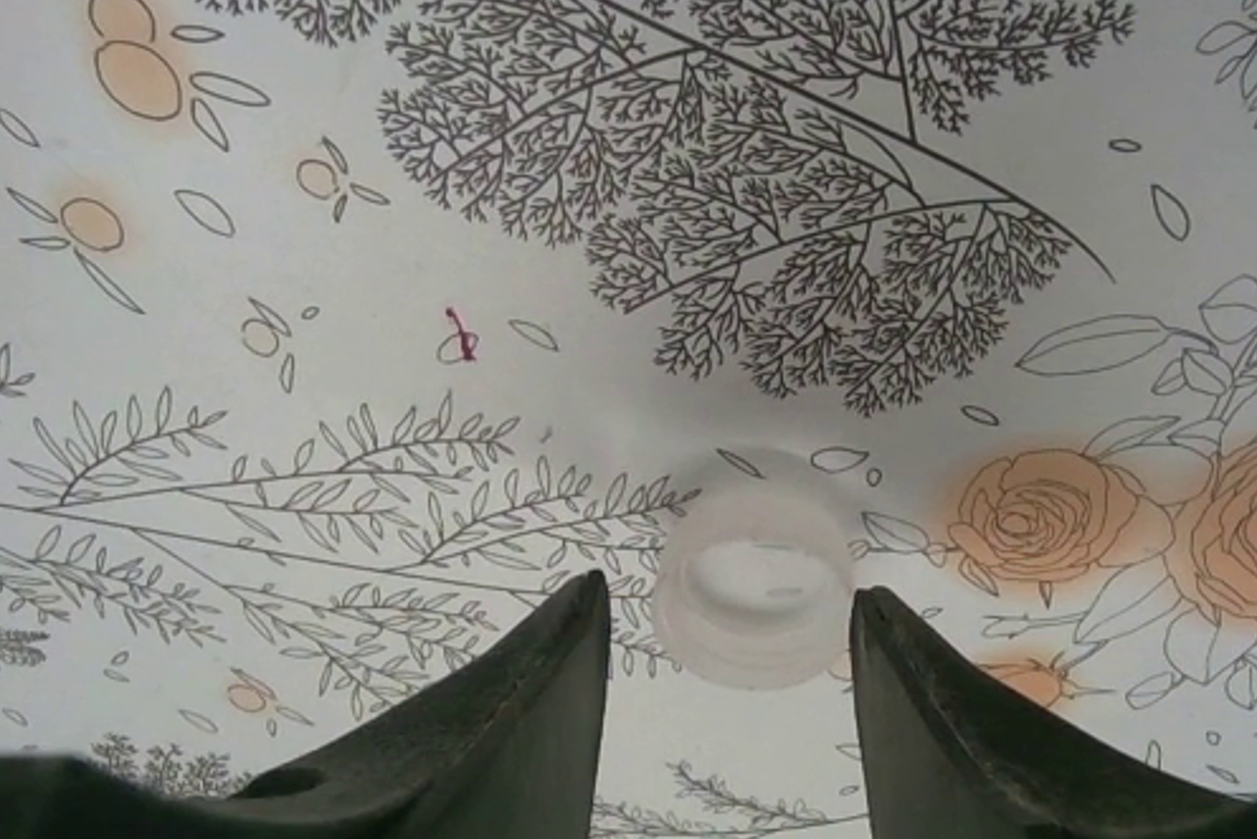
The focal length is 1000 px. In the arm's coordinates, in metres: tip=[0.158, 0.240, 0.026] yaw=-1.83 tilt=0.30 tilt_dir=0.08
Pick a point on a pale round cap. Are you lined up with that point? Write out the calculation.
Pale round cap: pixel (753, 576)
Spot straight below the gripper: (740, 532)
Offset right in the picture ~ 0.003 m
Offset up in the picture ~ -0.010 m
Picture right, in the arm's axes = (cos(yaw), sin(yaw)) = (cos(-1.83), sin(-1.83)) = (-0.256, -0.967)
Picture up, in the arm's axes = (-sin(yaw), cos(yaw)) = (0.967, -0.256)
Move = offset right * picture right + offset up * picture up = 0.003 * (-0.256, -0.967) + (-0.010) * (0.967, -0.256) = (-0.010, 0.000) m
Goal = tip + move = (0.158, 0.240) + (-0.010, 0.000) = (0.148, 0.240) m
Length of the move = sqrt((-0.010)**2 + 0.000**2) = 0.010 m
Lined up (within 0.02 m)? 0.010 < 0.02, so yes
